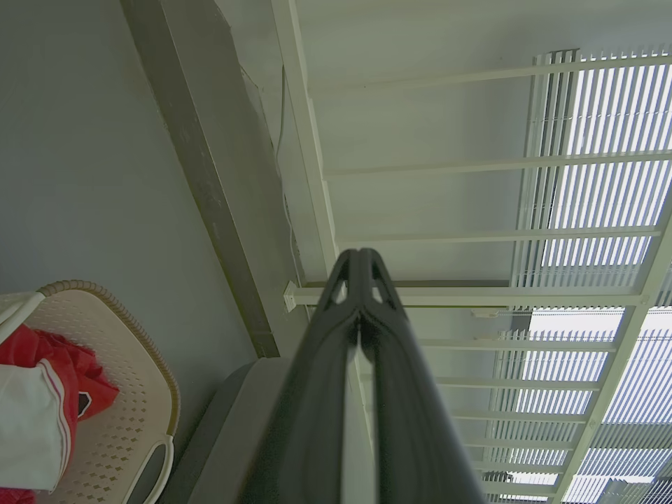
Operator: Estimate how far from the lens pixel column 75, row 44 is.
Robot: 485 millimetres.
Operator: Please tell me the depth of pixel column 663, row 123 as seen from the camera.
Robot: 735 millimetres.
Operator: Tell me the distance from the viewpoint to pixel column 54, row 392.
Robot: 390 millimetres.
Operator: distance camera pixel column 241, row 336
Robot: 939 millimetres.
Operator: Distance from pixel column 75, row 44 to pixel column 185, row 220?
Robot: 344 millimetres.
